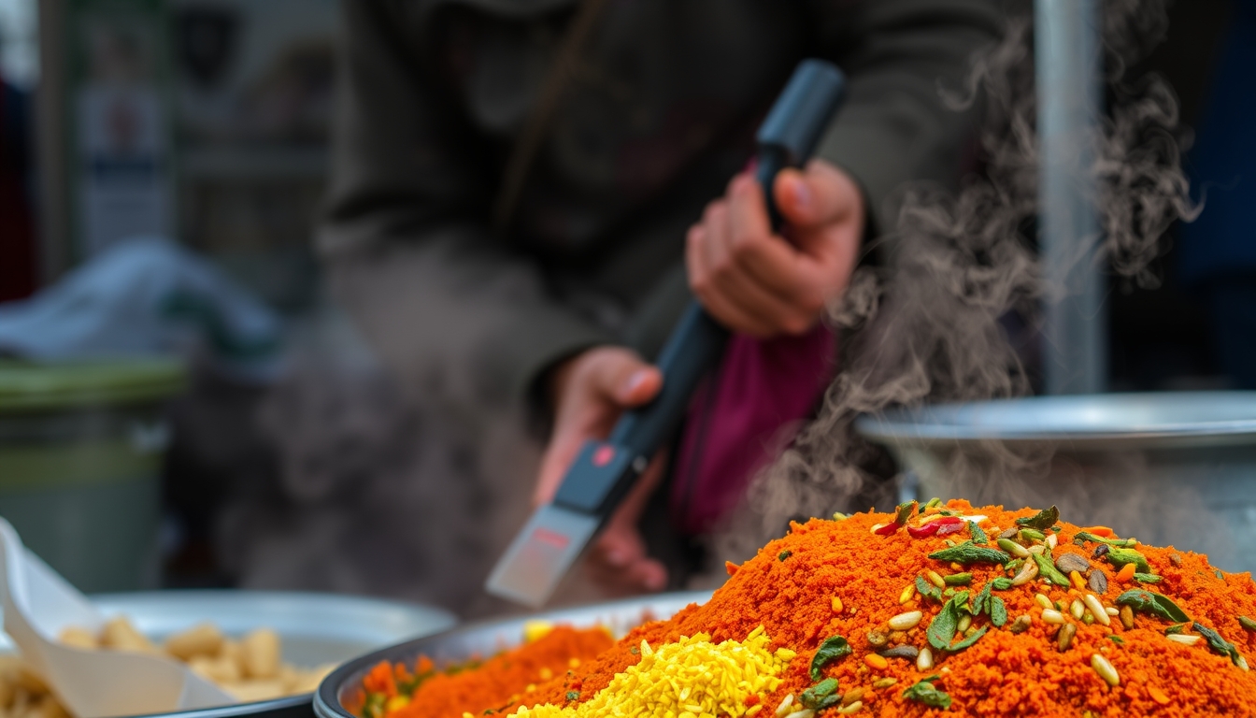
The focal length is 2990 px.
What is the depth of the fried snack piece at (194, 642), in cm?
167.9
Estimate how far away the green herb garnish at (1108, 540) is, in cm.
135.6
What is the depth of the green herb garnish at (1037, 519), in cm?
136.3
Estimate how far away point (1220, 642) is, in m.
1.297
